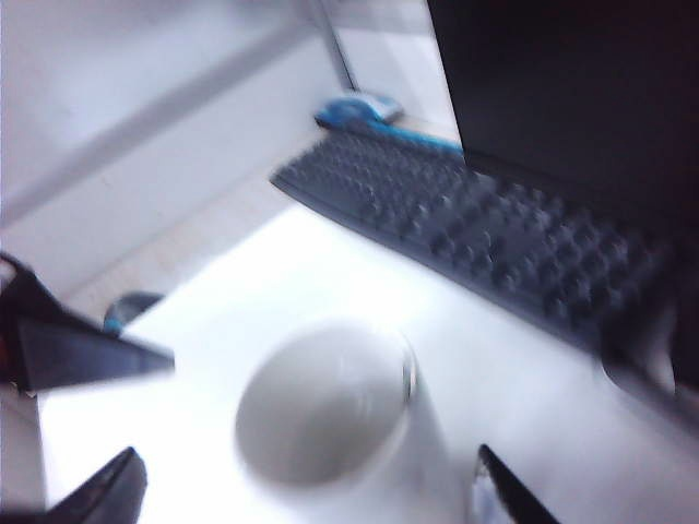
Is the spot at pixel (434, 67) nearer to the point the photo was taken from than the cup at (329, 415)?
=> no
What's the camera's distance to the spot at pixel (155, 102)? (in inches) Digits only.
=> 27.8
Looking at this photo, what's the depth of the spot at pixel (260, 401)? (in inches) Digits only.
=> 9.7
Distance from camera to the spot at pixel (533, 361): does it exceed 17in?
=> no
